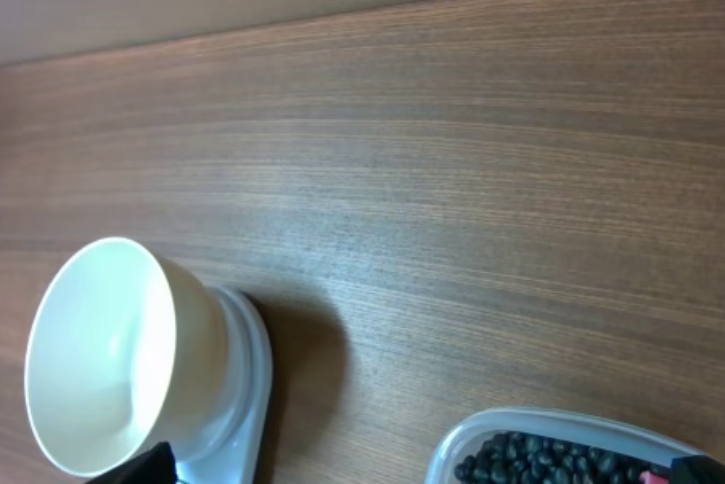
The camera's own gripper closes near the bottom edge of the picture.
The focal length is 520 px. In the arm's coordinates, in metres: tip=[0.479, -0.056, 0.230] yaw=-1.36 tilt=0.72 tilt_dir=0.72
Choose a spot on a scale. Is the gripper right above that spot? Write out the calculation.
Scale: pixel (217, 471)
Going straight down, the gripper lands at: (571, 422)
Offset right in the picture ≈ -0.276 m
Offset up in the picture ≈ -0.050 m
Picture right, in the arm's axes = (cos(yaw), sin(yaw)) = (cos(-1.36), sin(-1.36)) = (0.209, -0.978)
Picture up, in the arm's axes = (-sin(yaw), cos(yaw)) = (0.978, 0.209)
Move = offset right × picture right + offset up × picture up = -0.276 × (0.209, -0.978) + (-0.050) × (0.978, 0.209) = (-0.107, 0.259) m
New position = tip + move = (0.479, -0.056) + (-0.107, 0.259) = (0.372, 0.203) m
Distance to move = √((-0.107)² + 0.259²) = 0.280 m
Lined up (within 0.02 m)? 0.280 ≥ 0.02, so no
